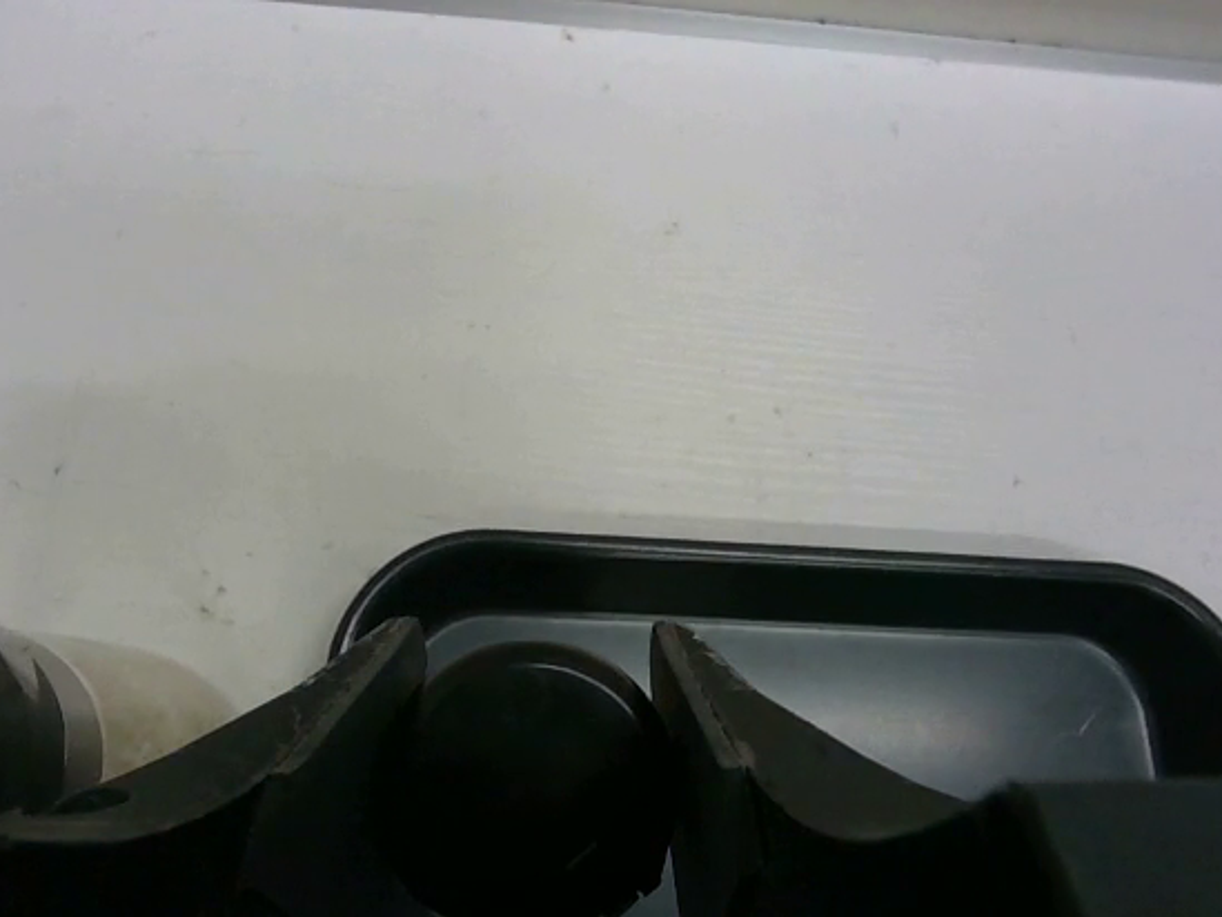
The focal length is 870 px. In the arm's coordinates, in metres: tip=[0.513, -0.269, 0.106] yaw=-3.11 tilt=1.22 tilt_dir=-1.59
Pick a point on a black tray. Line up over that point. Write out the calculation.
Black tray: at (976, 673)
Spot straight below the gripper: (506, 715)
Offset right in the image ~ 0.132 m
Offset up in the image ~ 0.013 m
Image right, in the arm's axes = (cos(yaw), sin(yaw)) = (cos(-3.11), sin(-3.11)) = (-1.000, -0.032)
Image up, in the arm's axes = (-sin(yaw), cos(yaw)) = (0.032, -1.000)
Move = offset right * image right + offset up * image up = 0.132 * (-1.000, -0.032) + 0.013 * (0.032, -1.000) = (-0.132, -0.017) m
Goal = tip + move = (0.513, -0.269) + (-0.132, -0.017) = (0.381, -0.286) m
Length of the move = sqrt((-0.132)**2 + (-0.017)**2) = 0.133 m
Already lined up (within 0.02 m)? 0.133 >= 0.02, so no
